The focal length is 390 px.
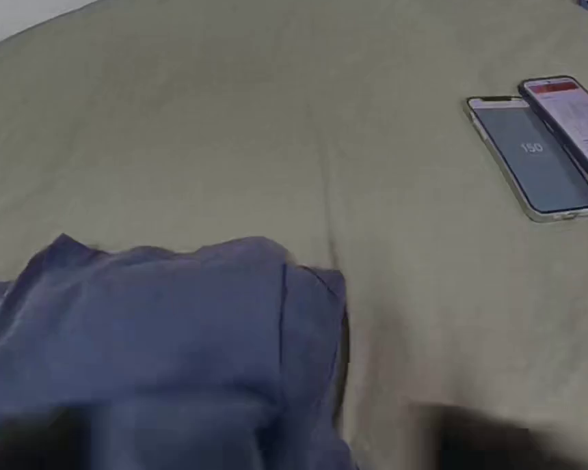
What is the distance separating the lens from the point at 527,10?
436 millimetres

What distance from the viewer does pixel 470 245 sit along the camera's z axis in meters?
0.236

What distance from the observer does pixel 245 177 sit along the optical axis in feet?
0.952

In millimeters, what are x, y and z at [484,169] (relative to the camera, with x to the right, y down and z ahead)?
(147, -50, 275)

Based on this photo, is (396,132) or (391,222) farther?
(396,132)

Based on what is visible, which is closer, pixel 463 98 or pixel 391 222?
pixel 391 222

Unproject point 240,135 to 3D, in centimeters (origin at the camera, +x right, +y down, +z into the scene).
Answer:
(-4.5, -8.5, 32.4)

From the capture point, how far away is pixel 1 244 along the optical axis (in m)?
0.271

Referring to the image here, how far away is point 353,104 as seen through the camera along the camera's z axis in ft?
1.108

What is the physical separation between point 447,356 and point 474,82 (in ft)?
0.925

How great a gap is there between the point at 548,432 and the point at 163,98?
43.0cm

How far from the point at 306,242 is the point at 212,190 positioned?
0.087 metres

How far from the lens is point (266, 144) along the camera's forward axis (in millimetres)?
312

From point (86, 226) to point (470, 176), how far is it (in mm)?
296

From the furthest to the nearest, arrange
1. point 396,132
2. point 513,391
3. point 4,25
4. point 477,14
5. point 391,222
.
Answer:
point 4,25 → point 477,14 → point 396,132 → point 391,222 → point 513,391

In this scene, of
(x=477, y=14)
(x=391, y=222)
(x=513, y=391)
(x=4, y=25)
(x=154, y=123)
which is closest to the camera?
(x=513, y=391)

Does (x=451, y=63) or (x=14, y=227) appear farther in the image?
(x=451, y=63)

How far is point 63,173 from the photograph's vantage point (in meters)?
0.323

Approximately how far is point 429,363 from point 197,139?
0.257 meters

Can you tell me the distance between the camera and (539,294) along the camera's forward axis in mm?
208

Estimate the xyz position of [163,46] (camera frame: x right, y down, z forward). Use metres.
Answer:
(-0.182, -0.268, 0.488)

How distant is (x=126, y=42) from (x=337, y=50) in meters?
0.352

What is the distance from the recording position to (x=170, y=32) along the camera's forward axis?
528mm
